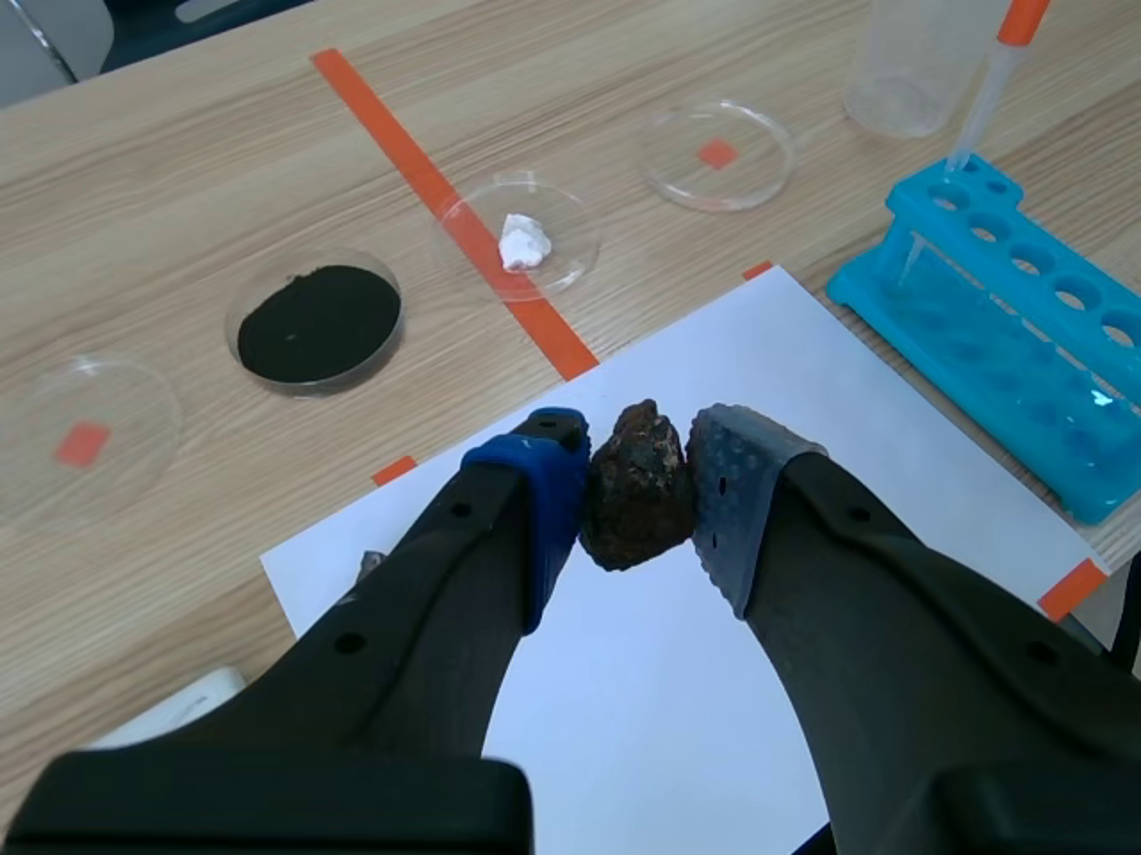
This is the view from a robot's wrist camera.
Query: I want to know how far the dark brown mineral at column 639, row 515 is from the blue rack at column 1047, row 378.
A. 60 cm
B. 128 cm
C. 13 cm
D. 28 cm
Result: D. 28 cm
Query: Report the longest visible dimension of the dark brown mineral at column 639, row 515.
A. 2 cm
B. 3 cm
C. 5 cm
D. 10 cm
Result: B. 3 cm
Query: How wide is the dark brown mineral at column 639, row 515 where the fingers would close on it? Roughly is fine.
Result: 2 cm.
